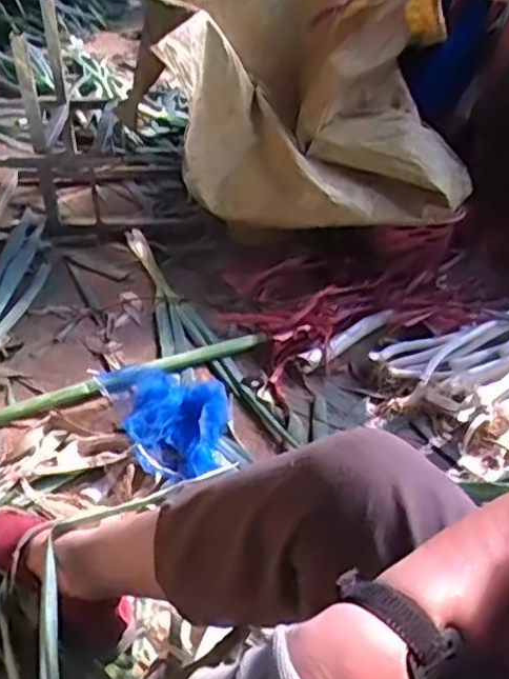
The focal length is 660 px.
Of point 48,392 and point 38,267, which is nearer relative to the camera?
point 48,392

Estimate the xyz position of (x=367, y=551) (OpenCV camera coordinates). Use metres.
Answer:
(0.089, 0.166, 0.522)

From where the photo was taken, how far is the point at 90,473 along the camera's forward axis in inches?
38.58

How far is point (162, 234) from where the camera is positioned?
59.62 inches

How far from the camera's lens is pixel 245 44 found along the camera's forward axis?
133.6 centimetres

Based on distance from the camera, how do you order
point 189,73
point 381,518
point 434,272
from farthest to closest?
1. point 434,272
2. point 189,73
3. point 381,518

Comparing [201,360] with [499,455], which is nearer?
[499,455]

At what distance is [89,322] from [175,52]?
0.52 m

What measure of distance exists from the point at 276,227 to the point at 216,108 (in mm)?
278

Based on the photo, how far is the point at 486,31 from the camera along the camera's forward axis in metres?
1.40

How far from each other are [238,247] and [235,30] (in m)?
0.47

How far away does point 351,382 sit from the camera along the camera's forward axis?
3.973 feet

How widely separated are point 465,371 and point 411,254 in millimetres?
263

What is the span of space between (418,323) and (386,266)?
15.1 centimetres

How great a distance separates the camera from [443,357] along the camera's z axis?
1204 mm

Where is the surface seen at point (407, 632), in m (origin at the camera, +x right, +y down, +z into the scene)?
(0.077, 0.147, 0.334)

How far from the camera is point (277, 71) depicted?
4.424 feet

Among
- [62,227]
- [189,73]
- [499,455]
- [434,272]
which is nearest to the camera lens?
[499,455]

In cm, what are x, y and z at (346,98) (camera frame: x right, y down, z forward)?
(18.8, -49.2, 135.4)

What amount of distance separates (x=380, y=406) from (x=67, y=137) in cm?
103.8

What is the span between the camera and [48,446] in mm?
1009

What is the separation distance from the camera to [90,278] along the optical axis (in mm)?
1377

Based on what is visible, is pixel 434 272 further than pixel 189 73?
Yes
